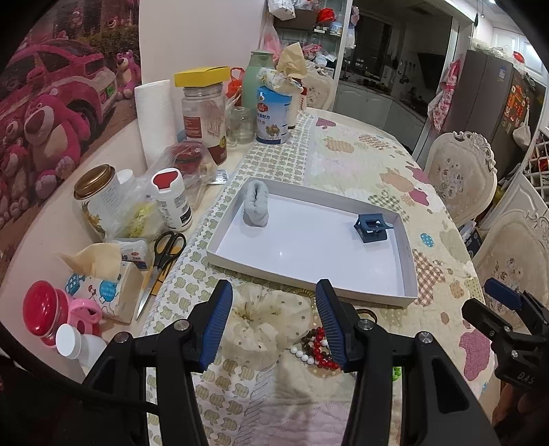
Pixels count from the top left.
Prompt: Between pixel <227, 371> and pixel <190, 121>, how far is it in m? Return JSON.
Response: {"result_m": 0.486}

Prompt: what is distance of pixel <323, 77> to the camera
Give it in m. Return JSON.
Response: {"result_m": 1.234}

Prompt: Range to pixel <190, 121> in m? Return JSON.
Response: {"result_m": 0.410}

